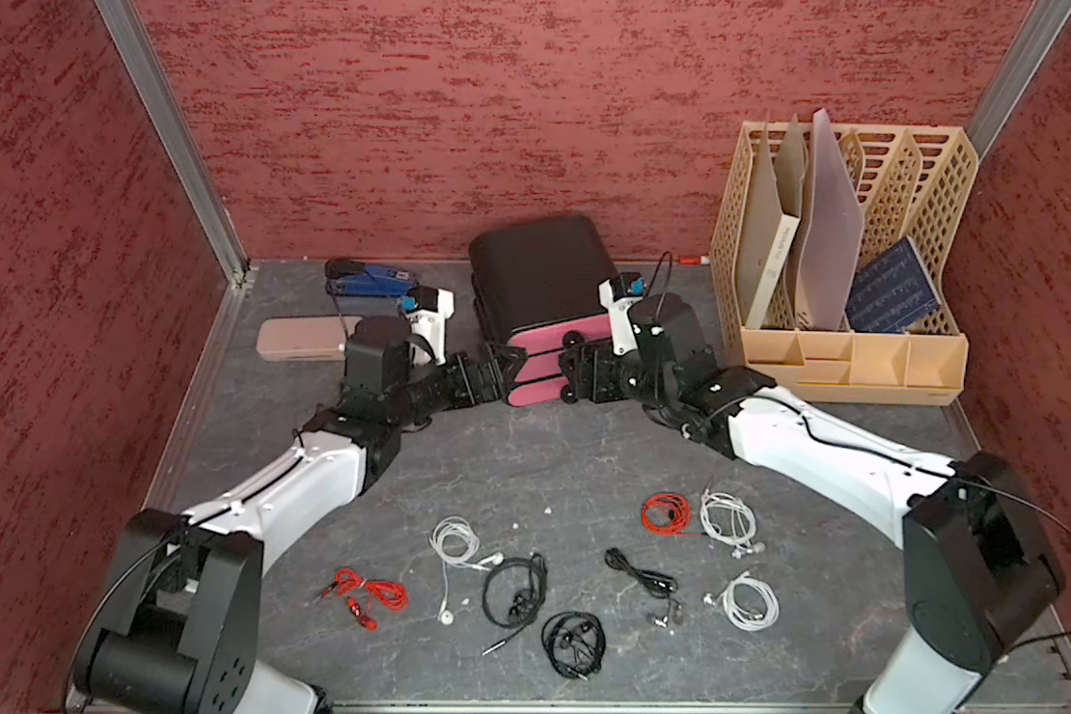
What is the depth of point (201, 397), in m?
1.099
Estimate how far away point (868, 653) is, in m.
0.833
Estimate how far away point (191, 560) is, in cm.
48.4
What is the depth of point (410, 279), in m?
1.179
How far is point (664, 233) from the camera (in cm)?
121.9
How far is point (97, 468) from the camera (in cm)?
88.6
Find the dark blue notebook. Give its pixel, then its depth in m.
(892, 290), 1.039 m
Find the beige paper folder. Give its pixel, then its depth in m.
(781, 162), 1.053 m
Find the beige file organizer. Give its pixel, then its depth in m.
(830, 251), 1.040 m
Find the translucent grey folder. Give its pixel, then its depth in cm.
(828, 251), 104.5 cm
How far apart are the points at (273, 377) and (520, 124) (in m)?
0.542
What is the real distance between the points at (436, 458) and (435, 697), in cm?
30.6
